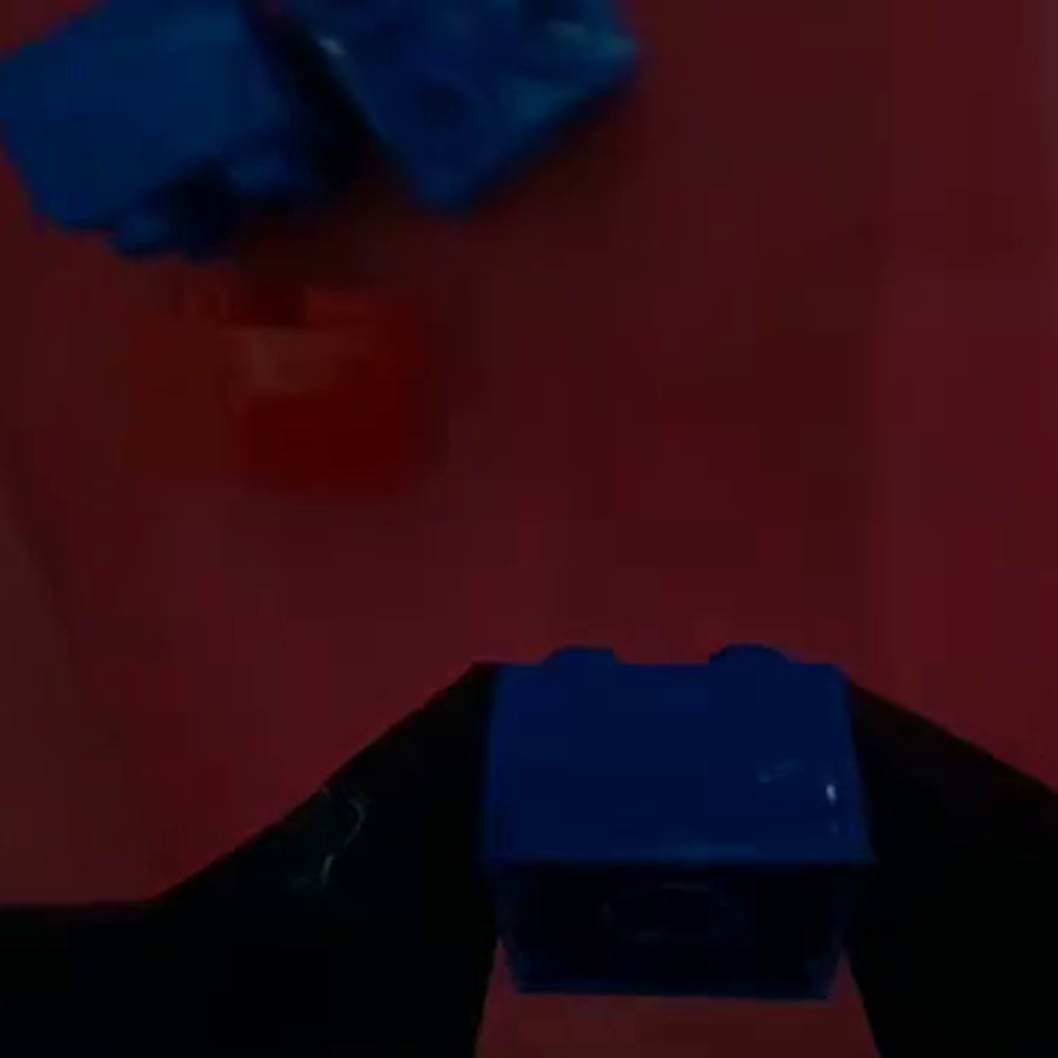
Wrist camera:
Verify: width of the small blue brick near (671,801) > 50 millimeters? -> no
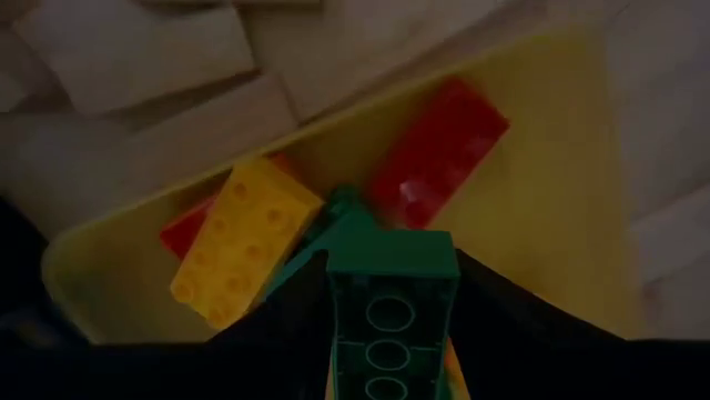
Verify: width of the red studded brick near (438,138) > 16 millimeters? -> yes
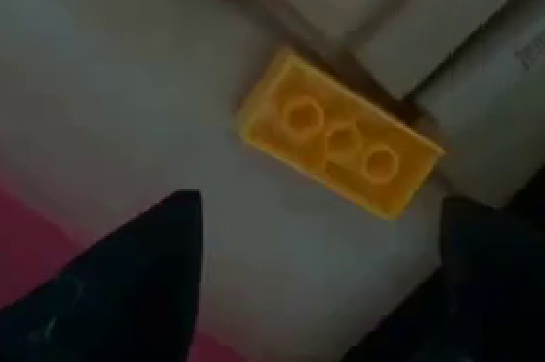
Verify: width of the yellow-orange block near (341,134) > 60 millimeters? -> no
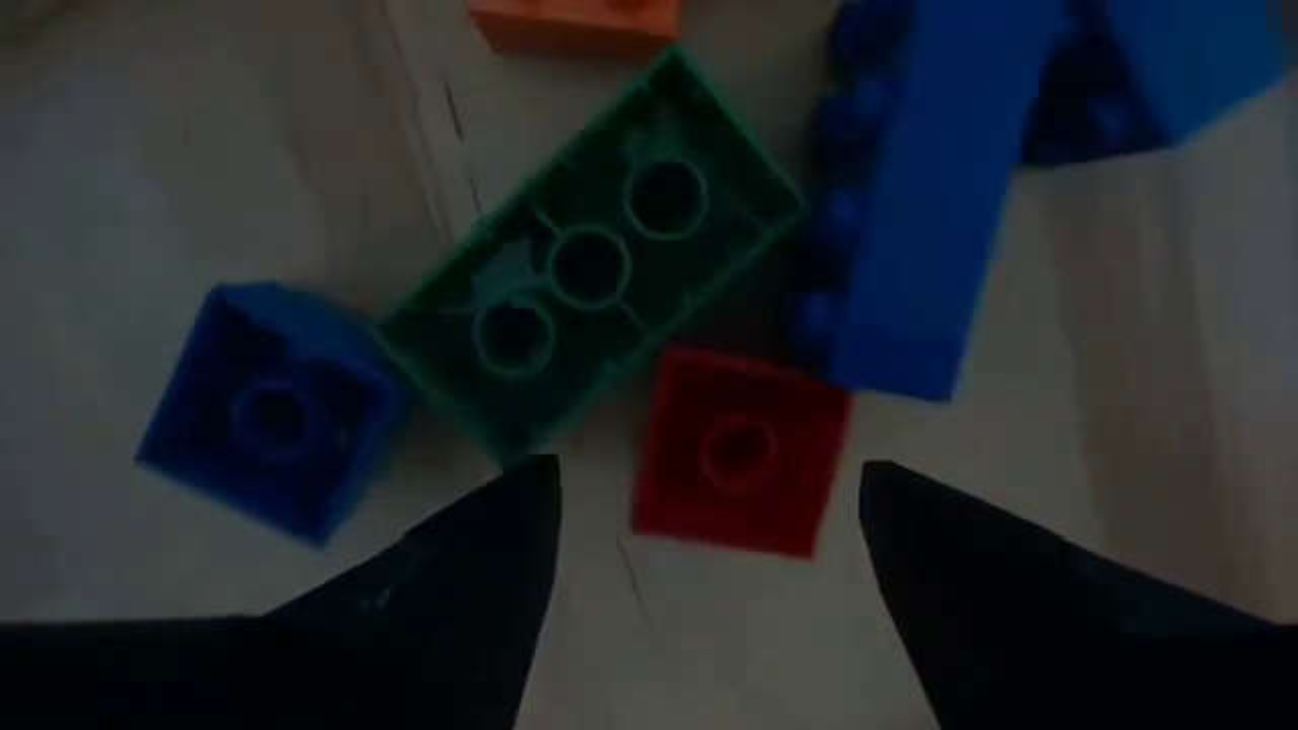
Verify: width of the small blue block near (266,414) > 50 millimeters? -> no
